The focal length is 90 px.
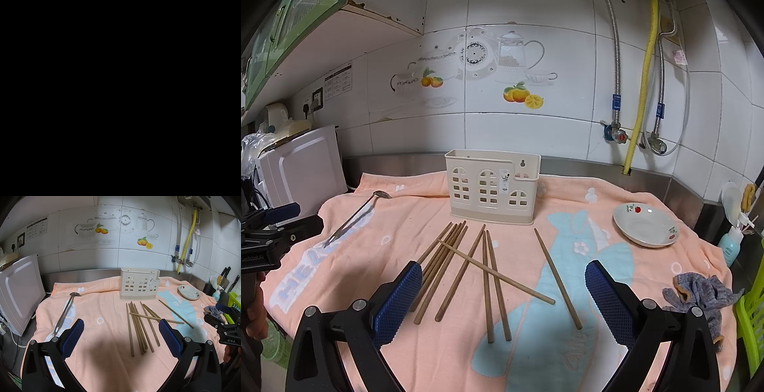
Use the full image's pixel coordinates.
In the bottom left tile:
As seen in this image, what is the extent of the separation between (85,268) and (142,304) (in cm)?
34.1

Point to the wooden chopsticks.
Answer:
(139,328)

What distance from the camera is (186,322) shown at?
311 millimetres

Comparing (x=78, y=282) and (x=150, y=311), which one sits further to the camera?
(x=78, y=282)

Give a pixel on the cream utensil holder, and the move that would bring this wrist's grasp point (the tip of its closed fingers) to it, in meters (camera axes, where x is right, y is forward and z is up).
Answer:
(139, 284), offset (0.080, 0.274, 0.075)

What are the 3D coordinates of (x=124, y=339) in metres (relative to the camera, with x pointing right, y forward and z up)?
(0.008, 0.257, -0.140)

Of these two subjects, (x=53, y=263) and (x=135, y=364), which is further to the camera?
(x=53, y=263)

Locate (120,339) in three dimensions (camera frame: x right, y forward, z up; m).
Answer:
(-0.001, 0.257, -0.139)

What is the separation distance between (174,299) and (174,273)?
0.212m

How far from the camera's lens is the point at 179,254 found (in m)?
0.522

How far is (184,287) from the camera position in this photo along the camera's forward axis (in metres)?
0.576

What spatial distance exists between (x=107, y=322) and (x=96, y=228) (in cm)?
42.7

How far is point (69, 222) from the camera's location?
0.303 meters

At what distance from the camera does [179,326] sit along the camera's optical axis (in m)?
0.304

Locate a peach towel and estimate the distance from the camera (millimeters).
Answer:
(105,354), 208 millimeters

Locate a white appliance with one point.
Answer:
(18,292)

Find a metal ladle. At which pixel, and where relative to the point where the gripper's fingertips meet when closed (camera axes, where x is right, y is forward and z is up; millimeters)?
(62, 315), offset (-223, 163, -51)

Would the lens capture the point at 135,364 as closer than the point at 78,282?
Yes

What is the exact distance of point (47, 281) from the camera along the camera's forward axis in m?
0.404

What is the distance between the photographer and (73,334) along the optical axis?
76 millimetres

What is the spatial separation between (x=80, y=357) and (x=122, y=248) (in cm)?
49.7

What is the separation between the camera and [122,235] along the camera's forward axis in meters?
0.411
